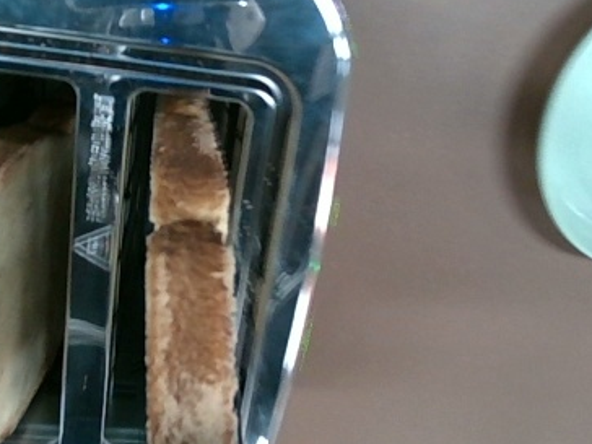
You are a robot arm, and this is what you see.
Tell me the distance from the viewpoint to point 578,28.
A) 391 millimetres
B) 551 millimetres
A
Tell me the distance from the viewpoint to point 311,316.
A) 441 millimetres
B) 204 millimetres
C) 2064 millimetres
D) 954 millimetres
A
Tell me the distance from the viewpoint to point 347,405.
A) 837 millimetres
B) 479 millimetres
B
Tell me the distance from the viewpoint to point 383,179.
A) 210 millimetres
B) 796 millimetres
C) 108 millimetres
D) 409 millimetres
D
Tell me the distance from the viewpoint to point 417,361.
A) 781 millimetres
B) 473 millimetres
B
